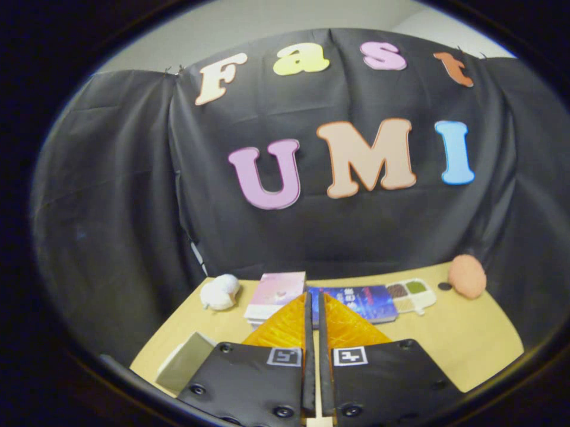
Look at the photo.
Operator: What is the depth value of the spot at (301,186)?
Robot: I'd say 74.8 cm.
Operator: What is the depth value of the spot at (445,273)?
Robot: I'd say 49.3 cm.
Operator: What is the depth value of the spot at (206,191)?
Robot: I'd say 87.9 cm.
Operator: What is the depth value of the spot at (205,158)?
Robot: I'd say 83.3 cm.
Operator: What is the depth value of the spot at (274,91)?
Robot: I'd say 63.9 cm.
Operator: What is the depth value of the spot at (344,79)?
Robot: I'd say 54.2 cm.
